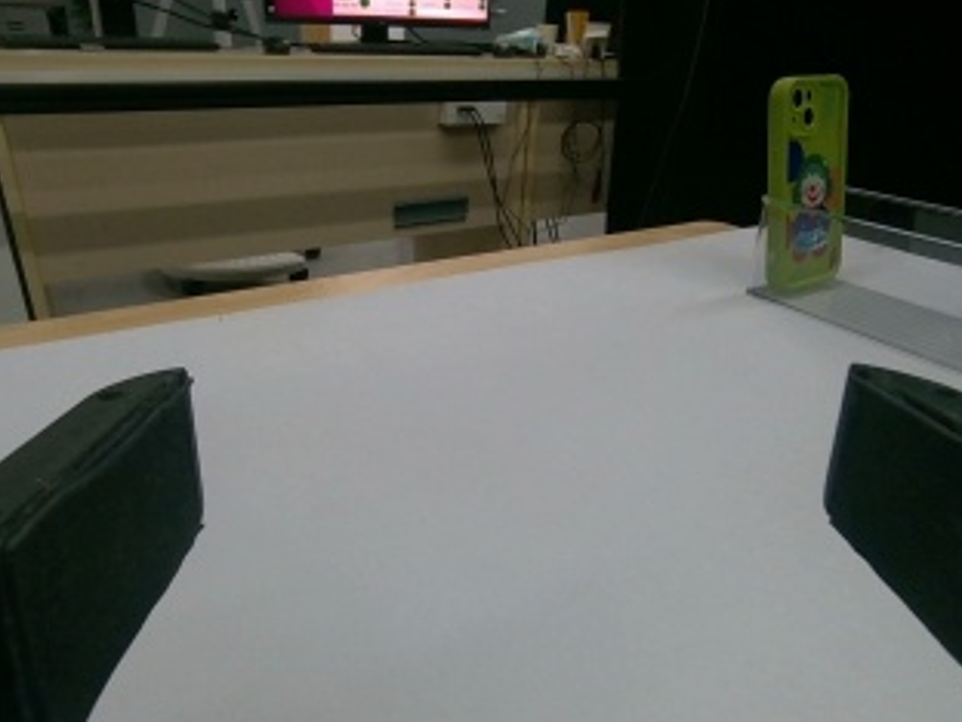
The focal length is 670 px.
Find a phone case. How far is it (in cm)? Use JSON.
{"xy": [806, 97], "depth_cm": 46.2}
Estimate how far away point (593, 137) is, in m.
1.824
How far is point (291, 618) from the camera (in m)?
0.211
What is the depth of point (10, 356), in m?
0.371
